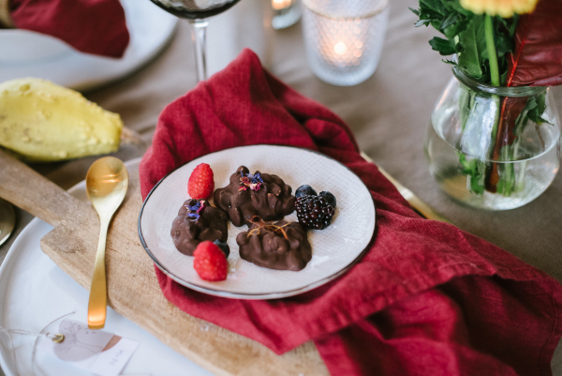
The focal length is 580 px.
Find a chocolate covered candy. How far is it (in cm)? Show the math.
Pixel: (255, 197)
Opposite edges: (214, 196), (294, 198)
Size in pixels = √((294 − 214)² + (198 − 196)²) = 80 px
True size ≈ 5.5 cm
Distance from the camera = focal length × true size / size in pixels = 580 × 5.5 / 80 = 39.9 cm
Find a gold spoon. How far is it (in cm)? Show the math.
Pixel: (105, 205)
Opposite edges: (96, 327), (109, 157)
Size in pixels = √((109 − 96)² + (327 − 157)²) = 170 px
True size ≈ 12.9 cm
Distance from the camera = focal length × true size / size in pixels = 580 × 12.9 / 170 = 44.0 cm
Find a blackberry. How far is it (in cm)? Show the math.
Pixel: (314, 212)
Opposite edges: (296, 202), (331, 221)
Size in pixels = √((331 − 296)² + (221 − 202)²) = 40 px
True size ≈ 2.6 cm
Distance from the camera = focal length × true size / size in pixels = 580 × 2.6 / 40 = 37.7 cm
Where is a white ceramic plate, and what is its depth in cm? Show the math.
Pixel: (242, 271)
Opposite edges: (139, 232), (373, 215)
Size in pixels = √((373 − 139)² + (232 − 215)²) = 235 px
True size ≈ 15.7 cm
Distance from the camera = focal length × true size / size in pixels = 580 × 15.7 / 235 = 38.7 cm
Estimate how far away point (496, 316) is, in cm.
35.5
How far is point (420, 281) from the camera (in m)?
0.341
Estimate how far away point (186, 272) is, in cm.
35.6
